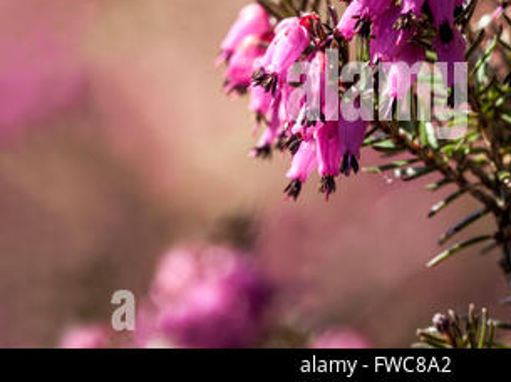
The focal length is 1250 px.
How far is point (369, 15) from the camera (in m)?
0.114
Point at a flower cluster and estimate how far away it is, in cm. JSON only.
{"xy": [369, 20], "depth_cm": 11.4}
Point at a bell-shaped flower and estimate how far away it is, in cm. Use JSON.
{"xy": [327, 154], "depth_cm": 11.8}
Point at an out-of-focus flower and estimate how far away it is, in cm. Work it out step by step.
Pixel: (206, 299)
Edge pixels: (153, 304), (270, 292)
Apparent size = √((270 - 153)² + (304 - 292)²) = 118 px
Real size ≈ 1.8 cm
Depth = focal length · real size / apparent size = 1250 · 1.8 / 118 = 19.1 cm
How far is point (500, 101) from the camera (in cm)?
13.5
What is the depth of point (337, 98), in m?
0.117
